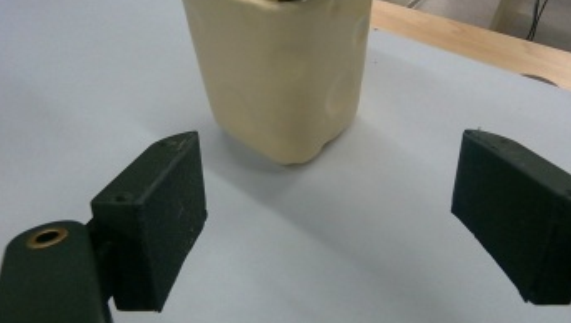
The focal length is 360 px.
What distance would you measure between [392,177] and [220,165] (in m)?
0.112

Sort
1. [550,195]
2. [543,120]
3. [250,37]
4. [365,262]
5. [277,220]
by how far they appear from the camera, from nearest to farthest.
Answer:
1. [550,195]
2. [250,37]
3. [365,262]
4. [277,220]
5. [543,120]

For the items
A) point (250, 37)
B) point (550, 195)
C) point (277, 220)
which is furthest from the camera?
point (277, 220)

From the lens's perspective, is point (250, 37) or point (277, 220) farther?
point (277, 220)

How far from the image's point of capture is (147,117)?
0.279m

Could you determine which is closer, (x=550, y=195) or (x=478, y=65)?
(x=550, y=195)

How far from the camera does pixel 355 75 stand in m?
0.213

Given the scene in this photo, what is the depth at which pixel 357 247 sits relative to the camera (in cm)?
19.8

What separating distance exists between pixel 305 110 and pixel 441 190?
101 millimetres

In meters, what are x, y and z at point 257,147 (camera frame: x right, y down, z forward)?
(-0.018, -0.009, 0.233)

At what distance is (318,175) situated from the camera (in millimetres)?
233

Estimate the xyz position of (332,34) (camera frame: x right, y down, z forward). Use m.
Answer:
(0.023, -0.063, 0.177)

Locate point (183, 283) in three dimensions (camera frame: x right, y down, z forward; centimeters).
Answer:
(-5.2, 6.3, 19.0)

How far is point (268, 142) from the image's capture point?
220 millimetres

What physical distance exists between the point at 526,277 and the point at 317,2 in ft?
0.433

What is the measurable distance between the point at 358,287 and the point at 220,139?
0.138 meters

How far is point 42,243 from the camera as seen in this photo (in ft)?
0.225

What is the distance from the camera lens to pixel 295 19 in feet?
0.517

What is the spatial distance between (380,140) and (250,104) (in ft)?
0.329

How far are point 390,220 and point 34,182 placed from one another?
227mm

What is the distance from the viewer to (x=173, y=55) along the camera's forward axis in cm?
33.5

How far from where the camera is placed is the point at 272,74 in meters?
0.177

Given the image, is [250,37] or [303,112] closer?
[250,37]
